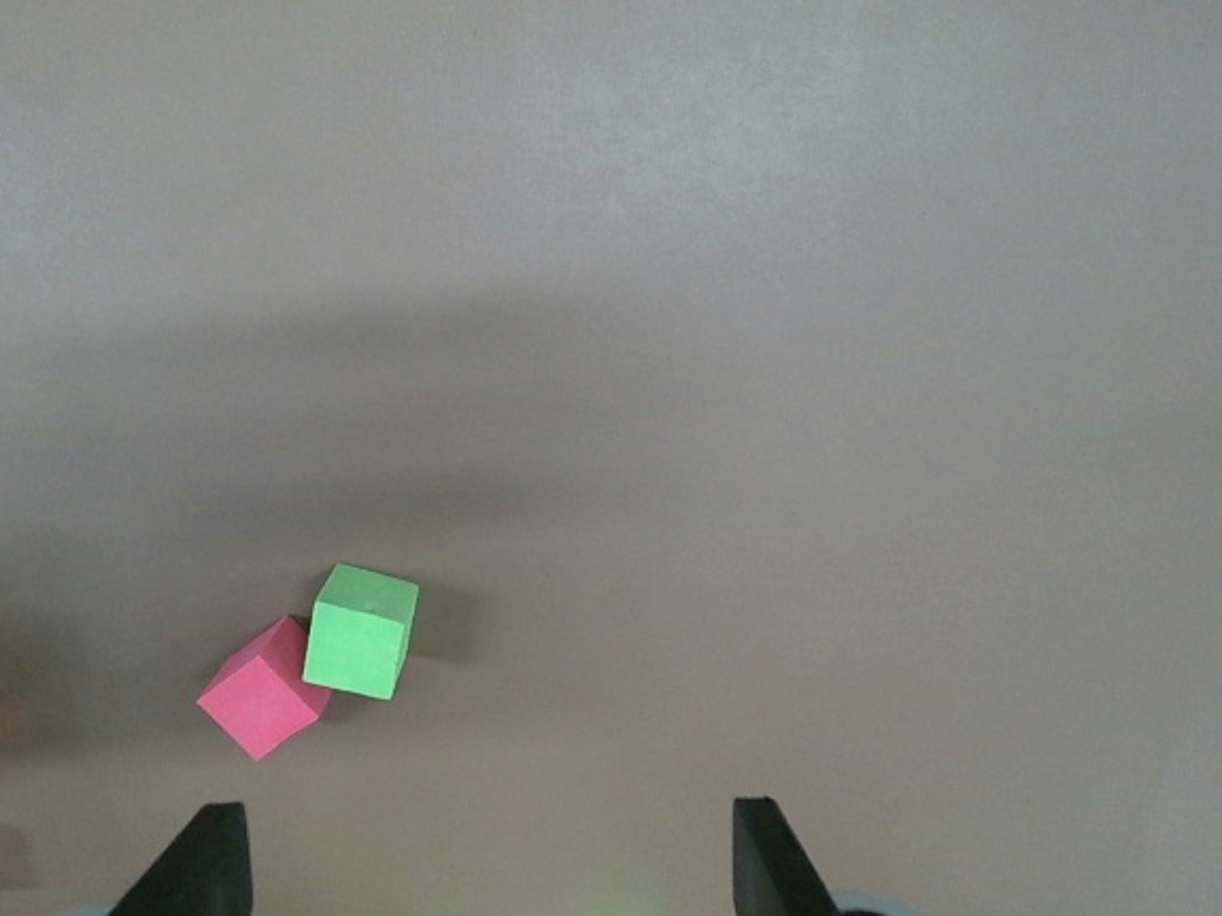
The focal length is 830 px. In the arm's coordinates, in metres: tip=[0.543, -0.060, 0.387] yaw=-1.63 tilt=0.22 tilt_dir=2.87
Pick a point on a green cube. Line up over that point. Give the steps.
Green cube: pixel (364, 611)
Spot straight below the gripper: (552, 407)
Gap right in the image: about -0.119 m
Gap up in the image: about -0.118 m
Image right, in the arm's axes = (cos(yaw), sin(yaw)) = (cos(-1.63), sin(-1.63)) = (-0.059, -0.998)
Image up, in the arm's axes = (-sin(yaw), cos(yaw)) = (0.998, -0.059)
Move = gap right * image right + gap up * image up = -0.119 * (-0.059, -0.998) + (-0.118) * (0.998, -0.059) = (-0.111, 0.126) m
Goal = tip + move = (0.543, -0.060) + (-0.111, 0.126) = (0.432, 0.066) m
Distance to move = sqrt((-0.111)^2 + 0.126^2) = 0.168 m
Lined up to begin with (within 0.02 m)? 0.168 >= 0.02, so no
